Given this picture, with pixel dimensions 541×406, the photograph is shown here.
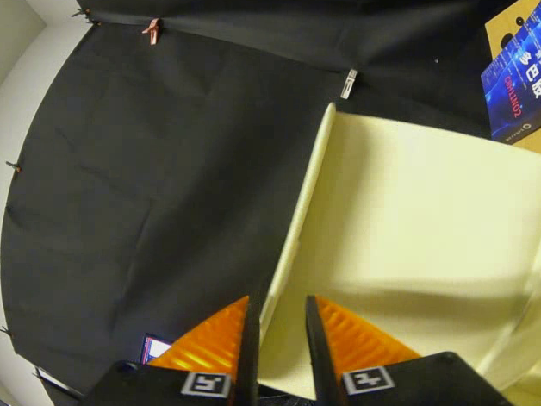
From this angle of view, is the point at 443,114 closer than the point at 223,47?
Yes

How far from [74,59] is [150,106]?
0.65 m

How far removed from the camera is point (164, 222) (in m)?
0.82

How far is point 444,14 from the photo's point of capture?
17.57 inches

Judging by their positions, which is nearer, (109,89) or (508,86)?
(508,86)

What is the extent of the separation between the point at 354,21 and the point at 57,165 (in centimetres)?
120.6

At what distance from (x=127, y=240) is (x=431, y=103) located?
1.10 metres

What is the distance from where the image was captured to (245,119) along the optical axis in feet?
2.73

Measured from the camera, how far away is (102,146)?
886mm

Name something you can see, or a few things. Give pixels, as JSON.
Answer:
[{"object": "pale box lid", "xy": [412, 225]}]

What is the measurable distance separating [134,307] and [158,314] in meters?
0.09

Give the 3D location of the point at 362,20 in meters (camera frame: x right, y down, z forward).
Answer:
(0.254, -0.584, 0.604)

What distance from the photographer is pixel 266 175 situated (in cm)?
81.0

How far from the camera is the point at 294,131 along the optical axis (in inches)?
31.84

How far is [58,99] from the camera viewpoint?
919mm

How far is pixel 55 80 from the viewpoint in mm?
934

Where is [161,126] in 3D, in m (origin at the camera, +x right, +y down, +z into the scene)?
(-0.369, -0.289, 0.868)

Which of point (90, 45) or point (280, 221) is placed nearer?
point (280, 221)
